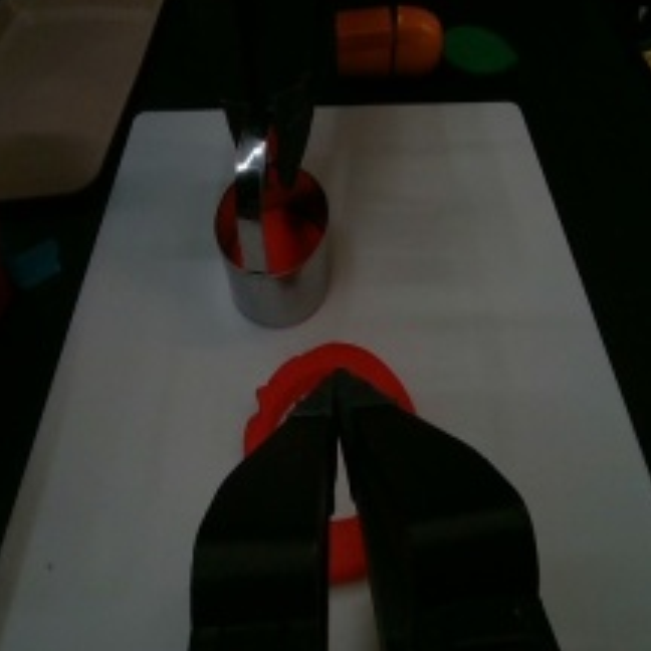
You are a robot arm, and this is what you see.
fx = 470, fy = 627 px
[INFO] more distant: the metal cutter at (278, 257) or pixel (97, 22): Pixel (97, 22).
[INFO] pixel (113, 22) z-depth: 38.8 cm.
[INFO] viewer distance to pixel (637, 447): 19.5 cm.
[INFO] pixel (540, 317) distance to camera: 22.8 cm.
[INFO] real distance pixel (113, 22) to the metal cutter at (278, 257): 28.8 cm.
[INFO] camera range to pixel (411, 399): 20.8 cm.
